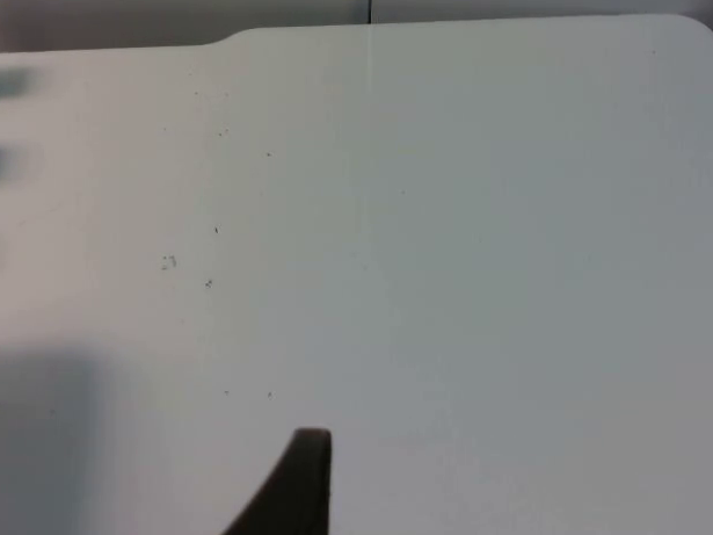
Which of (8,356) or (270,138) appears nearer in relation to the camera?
(8,356)

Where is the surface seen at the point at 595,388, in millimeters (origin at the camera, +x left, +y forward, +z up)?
(-150, 445, -76)

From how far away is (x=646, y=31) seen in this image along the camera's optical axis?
74.0 cm

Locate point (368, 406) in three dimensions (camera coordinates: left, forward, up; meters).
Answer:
(-0.007, 0.436, -0.087)

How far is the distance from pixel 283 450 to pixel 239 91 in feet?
1.244

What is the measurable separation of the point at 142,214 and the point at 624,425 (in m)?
0.380

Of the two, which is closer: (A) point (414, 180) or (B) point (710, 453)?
(B) point (710, 453)

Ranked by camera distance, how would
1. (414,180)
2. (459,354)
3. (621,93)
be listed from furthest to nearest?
(621,93) → (414,180) → (459,354)

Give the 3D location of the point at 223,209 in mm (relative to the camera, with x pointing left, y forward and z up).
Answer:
(105, 560, 46)

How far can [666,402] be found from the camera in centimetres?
43.7

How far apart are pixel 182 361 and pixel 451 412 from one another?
0.177 meters

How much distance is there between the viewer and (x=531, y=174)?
587mm

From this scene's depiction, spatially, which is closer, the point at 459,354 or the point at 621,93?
the point at 459,354

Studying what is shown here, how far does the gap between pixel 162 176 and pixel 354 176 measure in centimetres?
15.7

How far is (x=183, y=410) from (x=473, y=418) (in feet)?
0.586

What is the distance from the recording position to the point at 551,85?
675 mm

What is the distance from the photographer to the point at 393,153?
607mm

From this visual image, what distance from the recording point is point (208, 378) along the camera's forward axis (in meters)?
0.451

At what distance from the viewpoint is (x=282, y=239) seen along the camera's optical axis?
537mm

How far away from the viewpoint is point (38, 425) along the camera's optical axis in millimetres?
430

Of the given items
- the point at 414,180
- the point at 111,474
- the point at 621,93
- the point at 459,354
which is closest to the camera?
the point at 111,474

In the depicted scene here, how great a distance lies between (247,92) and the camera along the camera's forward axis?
668 millimetres

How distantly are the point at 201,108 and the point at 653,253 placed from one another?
40.4 centimetres
